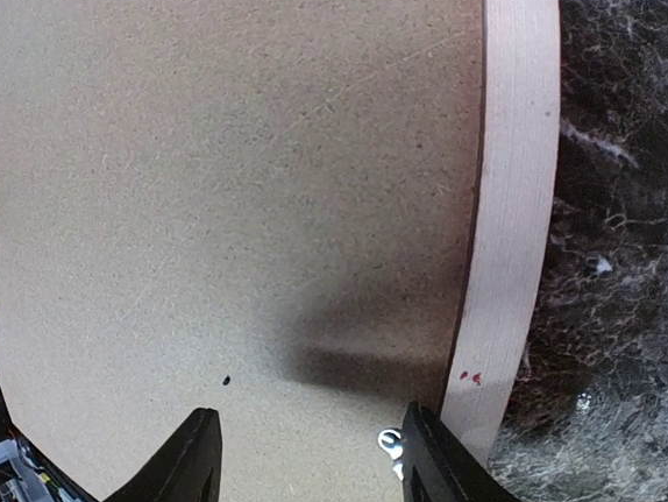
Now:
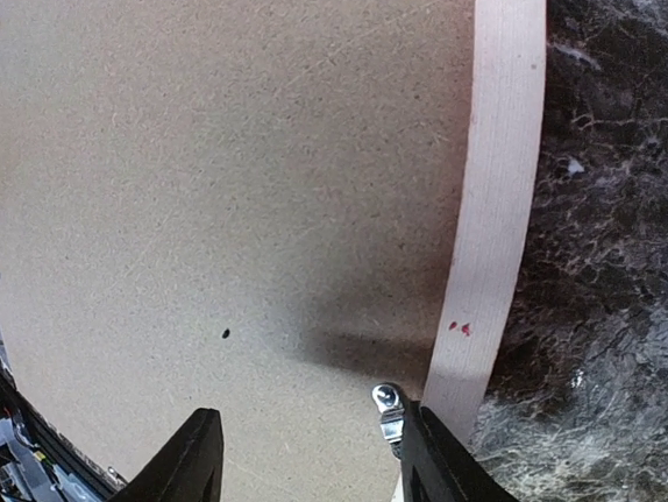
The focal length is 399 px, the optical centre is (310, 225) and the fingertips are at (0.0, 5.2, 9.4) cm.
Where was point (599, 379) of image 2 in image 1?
[608, 456]
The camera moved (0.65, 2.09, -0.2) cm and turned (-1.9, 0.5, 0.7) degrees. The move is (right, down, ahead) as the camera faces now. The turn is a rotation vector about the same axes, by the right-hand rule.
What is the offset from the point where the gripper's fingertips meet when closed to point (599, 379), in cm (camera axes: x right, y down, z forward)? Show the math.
Match in image 1: (608, 456)
Lens distortion: too large to triangulate
Depth ≈ 8.6 cm
Right of the camera ≈ 8.1 cm
Down from the camera ≈ 4.3 cm
Offset = (right, down, depth) − fingertips = (8.1, 4.3, 8.6) − (0.0, 5.2, 9.4) = (8.1, -0.9, -0.8) cm
Between the fingers? no
